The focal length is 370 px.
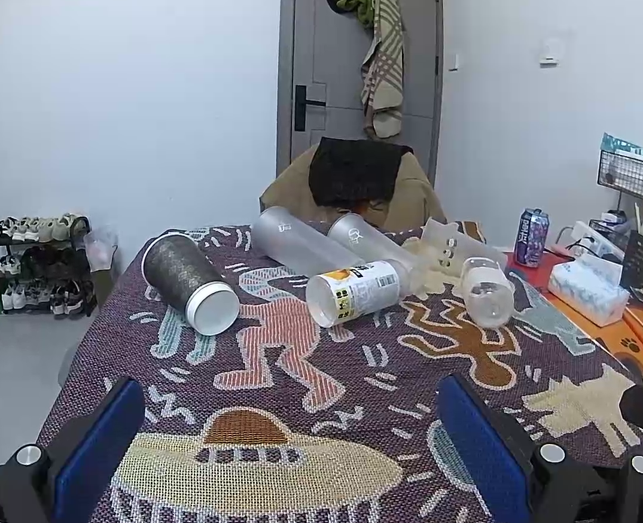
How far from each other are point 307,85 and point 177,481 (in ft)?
5.935

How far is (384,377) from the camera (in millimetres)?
353

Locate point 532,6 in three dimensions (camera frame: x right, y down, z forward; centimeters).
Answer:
(86.2, -101.0, 101.9)

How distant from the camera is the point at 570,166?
1037 mm

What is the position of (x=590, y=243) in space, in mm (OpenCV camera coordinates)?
(671, -50, 734)

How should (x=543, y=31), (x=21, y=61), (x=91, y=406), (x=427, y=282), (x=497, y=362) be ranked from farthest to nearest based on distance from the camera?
1. (x=21, y=61)
2. (x=543, y=31)
3. (x=427, y=282)
4. (x=497, y=362)
5. (x=91, y=406)

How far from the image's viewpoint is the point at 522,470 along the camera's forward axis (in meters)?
0.064

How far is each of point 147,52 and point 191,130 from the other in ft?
1.585

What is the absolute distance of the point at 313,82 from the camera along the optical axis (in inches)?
66.84

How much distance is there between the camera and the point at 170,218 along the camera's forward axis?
5.916 ft

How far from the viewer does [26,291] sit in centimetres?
153.7

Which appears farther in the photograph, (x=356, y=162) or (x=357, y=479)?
(x=356, y=162)

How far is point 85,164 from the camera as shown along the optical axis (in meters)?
1.579

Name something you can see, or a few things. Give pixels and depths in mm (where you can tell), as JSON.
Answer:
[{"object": "shoe rack", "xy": [42, 264], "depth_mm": 1517}, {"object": "labelled clear cup", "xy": [359, 290]}, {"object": "coat", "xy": [350, 178], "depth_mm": 1150}, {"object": "dark grey cup", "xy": [189, 283], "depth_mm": 389}, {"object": "small clear cup", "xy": [487, 288]}]

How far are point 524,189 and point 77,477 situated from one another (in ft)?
5.103

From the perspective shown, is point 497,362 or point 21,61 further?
point 21,61

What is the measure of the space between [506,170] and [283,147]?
1.075 m

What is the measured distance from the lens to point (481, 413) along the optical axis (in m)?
0.087
